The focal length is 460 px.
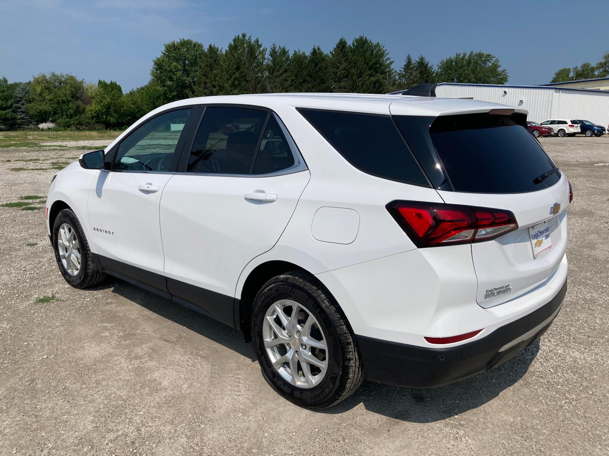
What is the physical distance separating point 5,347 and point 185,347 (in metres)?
1.39

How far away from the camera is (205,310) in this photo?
10.7ft

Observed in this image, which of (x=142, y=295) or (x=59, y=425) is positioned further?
(x=142, y=295)

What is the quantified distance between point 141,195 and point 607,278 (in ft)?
15.9

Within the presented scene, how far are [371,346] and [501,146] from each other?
4.27 ft

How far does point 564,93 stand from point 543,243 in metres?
53.1

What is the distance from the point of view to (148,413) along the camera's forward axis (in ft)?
9.04

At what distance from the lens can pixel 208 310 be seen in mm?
3232

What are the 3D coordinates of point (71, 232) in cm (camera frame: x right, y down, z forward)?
(-230, 5, 452)

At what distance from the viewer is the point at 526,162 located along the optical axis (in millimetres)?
2568

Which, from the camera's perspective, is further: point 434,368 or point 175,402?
point 175,402

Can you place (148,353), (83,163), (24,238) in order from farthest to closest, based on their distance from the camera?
(24,238), (83,163), (148,353)

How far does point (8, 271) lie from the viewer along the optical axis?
525 centimetres

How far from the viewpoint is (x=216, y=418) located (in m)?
2.72

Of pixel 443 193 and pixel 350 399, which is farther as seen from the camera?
pixel 350 399

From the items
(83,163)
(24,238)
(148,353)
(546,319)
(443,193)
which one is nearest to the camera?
(443,193)

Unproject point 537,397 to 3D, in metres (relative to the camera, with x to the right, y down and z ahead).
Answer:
(1.48, 1.08, 2.90)

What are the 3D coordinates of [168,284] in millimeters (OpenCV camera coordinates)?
(-1027, 430, 3461)

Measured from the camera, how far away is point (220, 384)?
3.06 meters

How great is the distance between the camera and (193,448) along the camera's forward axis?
8.07 ft

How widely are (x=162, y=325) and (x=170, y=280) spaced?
72 centimetres

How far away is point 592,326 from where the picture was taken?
388 cm

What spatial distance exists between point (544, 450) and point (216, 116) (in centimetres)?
288
